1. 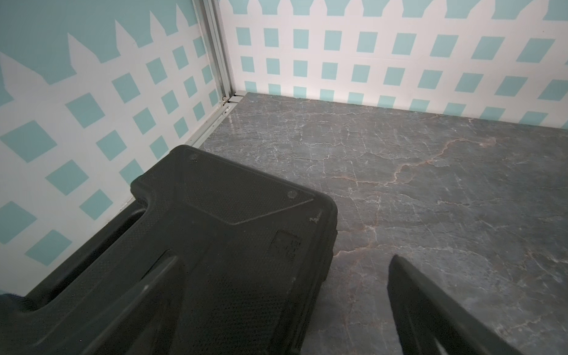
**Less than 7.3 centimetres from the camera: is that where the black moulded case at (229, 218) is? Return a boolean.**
False

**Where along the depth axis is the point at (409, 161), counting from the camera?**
30.2 centimetres.

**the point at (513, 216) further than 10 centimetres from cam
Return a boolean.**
True

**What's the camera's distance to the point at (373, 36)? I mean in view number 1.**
35.7 centimetres.

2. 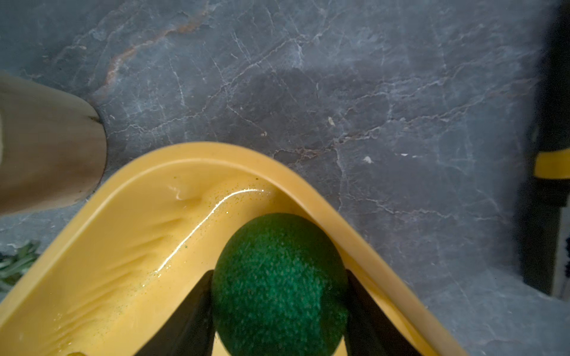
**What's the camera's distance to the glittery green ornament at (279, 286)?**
6.5 centimetres.

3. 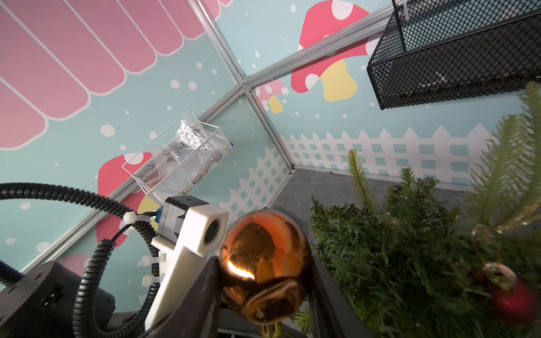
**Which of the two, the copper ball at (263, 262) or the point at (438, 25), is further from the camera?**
The point at (438, 25).

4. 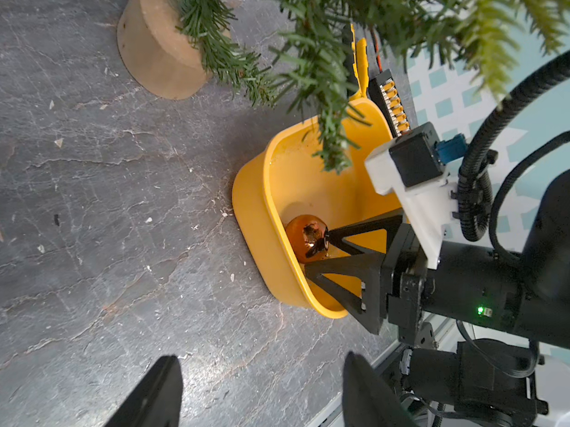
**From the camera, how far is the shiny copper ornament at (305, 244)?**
31.4 centimetres.

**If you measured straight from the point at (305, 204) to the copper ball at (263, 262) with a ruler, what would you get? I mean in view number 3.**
78.6 centimetres.

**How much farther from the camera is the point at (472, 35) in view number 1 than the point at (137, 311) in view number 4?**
10.6 centimetres.

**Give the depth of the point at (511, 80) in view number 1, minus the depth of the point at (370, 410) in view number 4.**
26.3 centimetres.

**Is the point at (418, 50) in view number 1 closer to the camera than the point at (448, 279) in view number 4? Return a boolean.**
False

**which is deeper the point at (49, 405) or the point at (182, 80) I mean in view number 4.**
The point at (182, 80).

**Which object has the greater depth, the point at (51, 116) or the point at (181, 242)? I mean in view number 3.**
The point at (51, 116).

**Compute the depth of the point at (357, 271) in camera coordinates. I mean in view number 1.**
19.6 centimetres.

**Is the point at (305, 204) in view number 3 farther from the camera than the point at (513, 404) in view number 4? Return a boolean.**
True

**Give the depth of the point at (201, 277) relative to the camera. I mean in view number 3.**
7.9 centimetres.

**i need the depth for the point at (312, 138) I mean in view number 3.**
75.1 centimetres.

